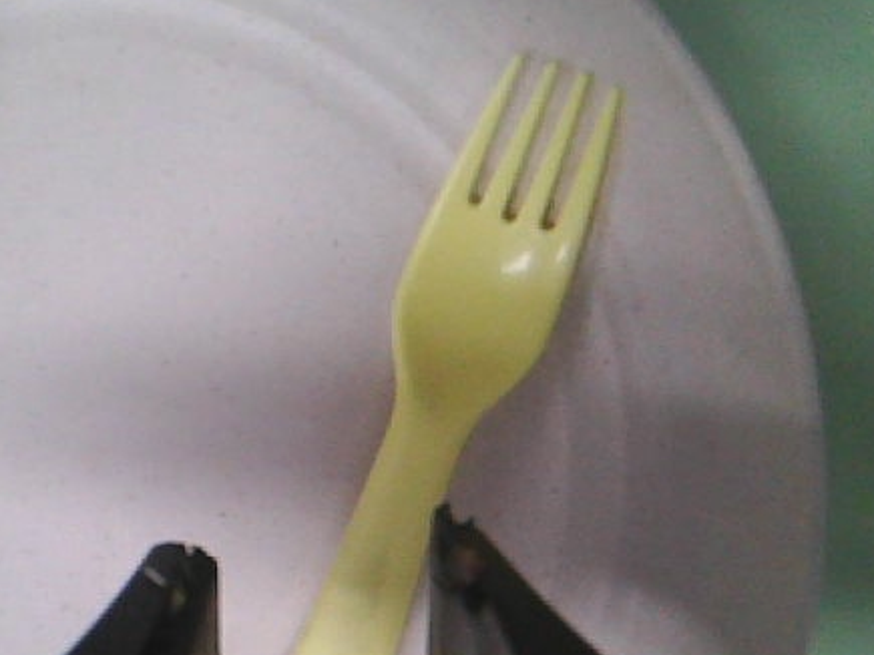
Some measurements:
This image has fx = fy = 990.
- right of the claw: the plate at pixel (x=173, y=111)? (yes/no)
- no
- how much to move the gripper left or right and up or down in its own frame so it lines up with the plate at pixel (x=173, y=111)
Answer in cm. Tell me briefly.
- The gripper should go 2.5 cm left and 4.8 cm up.
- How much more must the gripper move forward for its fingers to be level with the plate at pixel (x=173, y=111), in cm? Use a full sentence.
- To be level with the plate at pixel (x=173, y=111), the gripper must still advance 7.7 cm.
